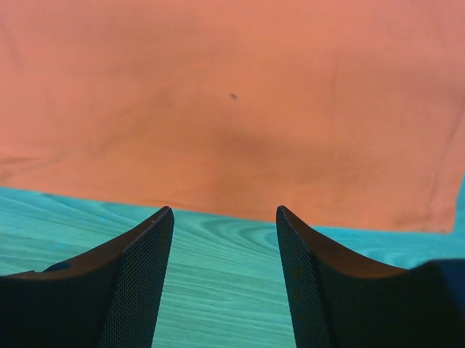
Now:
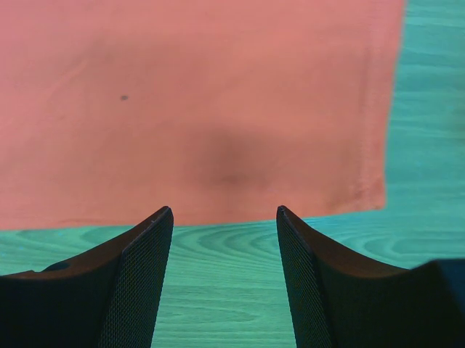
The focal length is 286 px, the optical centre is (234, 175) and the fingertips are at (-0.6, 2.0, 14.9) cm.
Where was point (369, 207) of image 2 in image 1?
[436, 229]
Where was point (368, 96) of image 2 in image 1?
[459, 127]
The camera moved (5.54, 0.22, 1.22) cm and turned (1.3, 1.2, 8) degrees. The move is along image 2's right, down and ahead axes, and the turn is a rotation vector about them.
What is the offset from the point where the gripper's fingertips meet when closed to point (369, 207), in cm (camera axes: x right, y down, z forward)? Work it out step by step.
Match in image 1: (436, 229)
Lens distortion: small
With the camera's turn undone = (436, 229) rotated by (-1.3, -1.2, -8) degrees = (434, 207)
Parallax in x = 434 - 369 = 65 px
Pixels from centre = 434 - 234 = 200 px
Depth = (focal length * move right - pixels from centre * move ahead) / parallax = (286 * 5.54 - 200 * 1.22) / 65 = (1584.44 - 244) / 65 = 1340.44 / 65 = 20.6 cm
Right of the camera = (x - centre x) * depth / focal length = (369 - 234) * 20.6 / 286 = 9.7 cm
Down from the camera = (y - centre y) * depth / focal length = (207 - 175) * 20.6 / 286 = 2.3 cm
Offset = (right, down, depth) - fingertips = (9.7, 2.3, 20.6) - (-0.6, 2.0, 14.9) = (10.3, 0.3, 5.7) cm
Would closing now pinch that exact spot? no
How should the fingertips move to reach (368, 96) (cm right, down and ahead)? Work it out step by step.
Match in image 1: (459, 127)
Lens distortion: small
With the camera's turn undone = (459, 127) rotated by (-1.3, -1.2, -8) degrees = (440, 105)
Parallax in x = 440 - 368 = 72 px
Pixels from centre = 440 - 234 = 206 px
Depth = (focal length * move right - pixels from centre * move ahead) / parallax = (286 * 5.54 - 206 * 1.22) / 72 = (1584.44 - 251.32) / 72 = 1333.12 / 72 = 18.5 cm
Right of the camera = (x - centre x) * depth / focal length = (368 - 234) * 18.5 / 286 = 8.7 cm
Down from the camera = (y - centre y) * depth / focal length = (96 - 175) * 18.5 / 286 = -5.1 cm
Offset = (right, down, depth) - fingertips = (8.7, -5.1, 18.5) - (-0.6, 2.0, 14.9) = (9.3, -7.1, 3.6) cm
Would closing now pinch that exact spot? no
